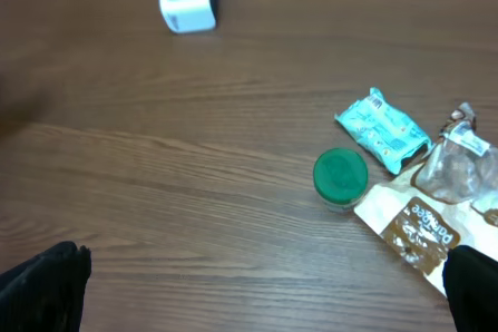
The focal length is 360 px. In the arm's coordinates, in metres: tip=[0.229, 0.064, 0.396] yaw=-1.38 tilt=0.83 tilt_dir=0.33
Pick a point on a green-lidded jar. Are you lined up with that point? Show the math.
Green-lidded jar: pixel (339, 168)
Going straight down, the gripper lands at: (323, 275)
Gap right in the picture: about 0.027 m
Gap up in the picture: about 0.119 m
Picture right, in the arm's axes = (cos(yaw), sin(yaw)) = (cos(-1.38), sin(-1.38)) = (0.190, -0.982)
Picture up, in the arm's axes = (-sin(yaw), cos(yaw)) = (0.982, 0.190)
Move = gap right * picture right + gap up * picture up = 0.027 * (0.190, -0.982) + 0.119 * (0.982, 0.190) = (0.122, -0.004) m
Goal = tip + move = (0.229, 0.064) + (0.122, -0.004) = (0.351, 0.060) m
Length of the move = sqrt(0.122^2 + (-0.004)^2) = 0.122 m
Lined up (within 0.02 m)? 0.122 >= 0.02, so no
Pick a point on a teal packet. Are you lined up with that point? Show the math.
Teal packet: pixel (379, 126)
Going straight down, the gripper lands at: (323, 275)
Gap right in the picture: about 0.089 m
Gap up in the picture: about 0.195 m
Picture right, in the arm's axes = (cos(yaw), sin(yaw)) = (cos(-1.38), sin(-1.38)) = (0.190, -0.982)
Picture up, in the arm's axes = (-sin(yaw), cos(yaw)) = (0.982, 0.190)
Move = gap right * picture right + gap up * picture up = 0.089 * (0.190, -0.982) + 0.195 * (0.982, 0.190) = (0.208, -0.050) m
Goal = tip + move = (0.229, 0.064) + (0.208, -0.050) = (0.437, 0.014) m
Length of the move = sqrt(0.208^2 + (-0.050)^2) = 0.214 m
Lined up (within 0.02 m)? 0.214 >= 0.02, so no
